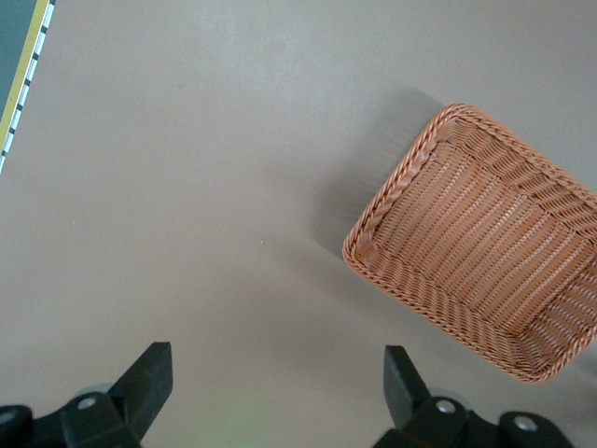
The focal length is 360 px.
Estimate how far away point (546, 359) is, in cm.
49.7
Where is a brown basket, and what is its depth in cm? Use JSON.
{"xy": [478, 233], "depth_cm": 50.8}
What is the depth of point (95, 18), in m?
0.49
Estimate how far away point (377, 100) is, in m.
0.48
